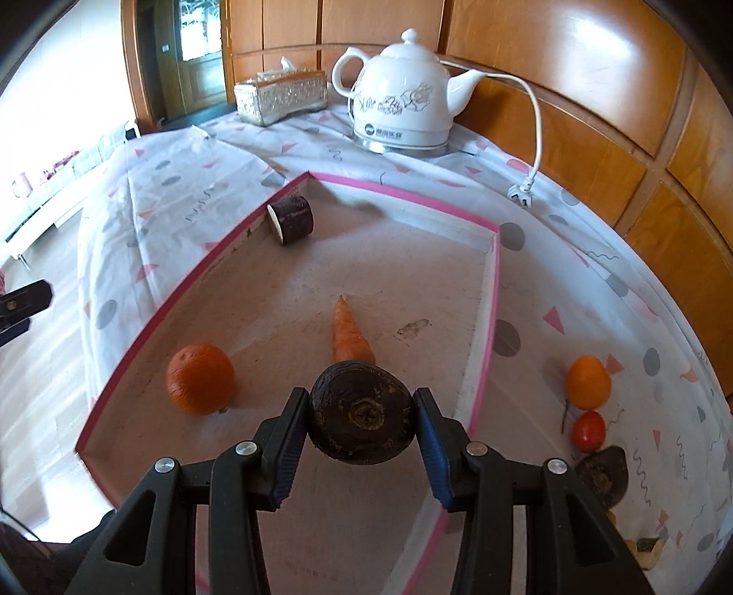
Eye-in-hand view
<question>What's the range from the camera to pixel (269, 206)? (in millimeters)</question>
<answer>200</answer>
<question>the camera and pixel (520, 518) more than 60 mm apart? Yes or no?</question>
<answer>yes</answer>
<question>How far into the scene is pixel (123, 270), counting from the camera? (in millimeters)</question>
<answer>199</answer>
<question>What's the depth to pixel (211, 244)? (in millimeters)</question>
<answer>225</answer>
<question>Depth to pixel (343, 181), please. (in millimeters)</question>
<answer>250</answer>
<question>distance from pixel (323, 347) to pixel (140, 417)? (in millimeters)</question>
<answer>131</answer>
